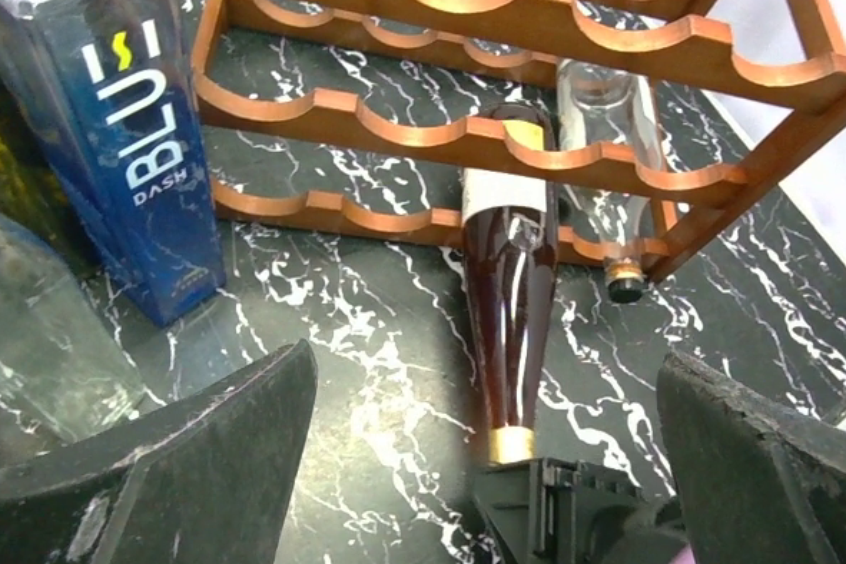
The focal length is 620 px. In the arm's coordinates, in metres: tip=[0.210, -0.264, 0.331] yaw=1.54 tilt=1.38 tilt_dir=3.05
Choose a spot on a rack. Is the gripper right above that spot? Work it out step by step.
Rack: at (829, 86)
Where the gripper would land: (344, 522)
Offset right in the picture ≈ 0.233 m
Offset up in the picture ≈ 0.220 m
Picture right, in the arm's axes = (cos(yaw), sin(yaw)) = (cos(1.54), sin(1.54)) = (0.031, 1.000)
Picture up, in the arm's axes = (-sin(yaw), cos(yaw)) = (-1.000, 0.031)
Move = offset right · picture right + offset up · picture up = 0.233 · (0.031, 1.000) + 0.220 · (-1.000, 0.031) = (-0.213, 0.240) m
Goal = tip + move = (0.210, -0.264) + (-0.213, 0.240) = (-0.003, -0.024) m
Length of the move = √((-0.213)² + 0.240²) = 0.321 m
Lined up (within 0.02 m)? 0.321 ≥ 0.02, so no
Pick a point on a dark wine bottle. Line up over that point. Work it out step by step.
Dark wine bottle: at (508, 205)
Where the gripper would land: (344, 522)
Offset right in the picture ≈ 0.087 m
Offset up in the picture ≈ 0.212 m
Picture right, in the arm's axes = (cos(yaw), sin(yaw)) = (cos(1.54), sin(1.54)) = (0.031, 1.000)
Picture up, in the arm's axes = (-sin(yaw), cos(yaw)) = (-1.000, 0.031)
Move = offset right · picture right + offset up · picture up = 0.087 · (0.031, 1.000) + 0.212 · (-1.000, 0.031) = (-0.209, 0.094) m
Goal = tip + move = (0.210, -0.264) + (-0.209, 0.094) = (0.001, -0.170) m
Length of the move = √((-0.209)² + 0.094²) = 0.229 m
Lined up to begin with (within 0.02 m)? 0.229 ≥ 0.02, so no
